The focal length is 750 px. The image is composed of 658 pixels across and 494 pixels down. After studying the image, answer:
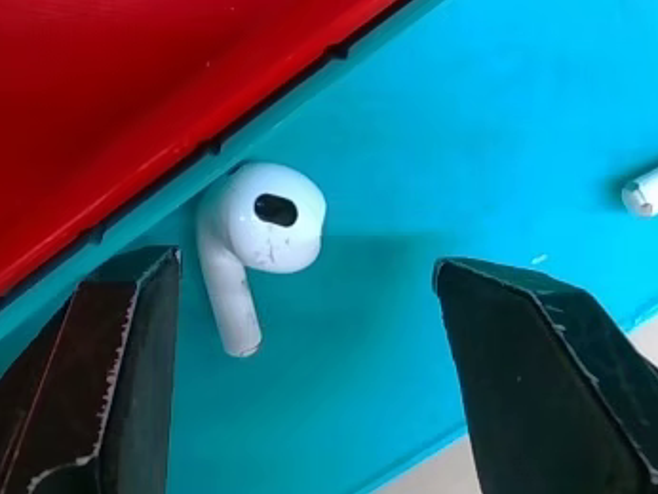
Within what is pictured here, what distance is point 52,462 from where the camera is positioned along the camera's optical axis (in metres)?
0.06

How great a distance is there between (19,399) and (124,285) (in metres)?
0.02

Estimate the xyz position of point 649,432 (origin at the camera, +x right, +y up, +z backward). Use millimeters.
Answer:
(27, -16, -67)

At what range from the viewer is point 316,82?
86 millimetres

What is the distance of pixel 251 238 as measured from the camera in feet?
0.33

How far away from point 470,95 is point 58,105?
0.187 feet

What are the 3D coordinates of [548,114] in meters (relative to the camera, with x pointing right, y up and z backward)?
(0.031, 0.019, -0.109)

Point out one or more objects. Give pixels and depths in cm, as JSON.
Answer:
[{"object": "teal tray", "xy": [575, 103], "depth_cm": 10.9}, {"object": "earbud", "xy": [253, 238], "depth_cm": 9.9}]

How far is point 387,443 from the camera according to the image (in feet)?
0.41

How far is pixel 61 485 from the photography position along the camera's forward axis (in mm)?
59

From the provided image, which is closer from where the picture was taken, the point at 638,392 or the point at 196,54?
the point at 638,392

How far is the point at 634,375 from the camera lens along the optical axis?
0.237 feet

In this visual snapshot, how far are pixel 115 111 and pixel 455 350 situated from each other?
58 millimetres

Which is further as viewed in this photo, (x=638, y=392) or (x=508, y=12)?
(x=508, y=12)

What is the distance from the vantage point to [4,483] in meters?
0.06

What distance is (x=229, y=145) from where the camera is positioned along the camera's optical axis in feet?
0.28

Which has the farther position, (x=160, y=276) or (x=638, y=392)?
(x=160, y=276)

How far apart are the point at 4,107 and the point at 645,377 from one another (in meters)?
0.09
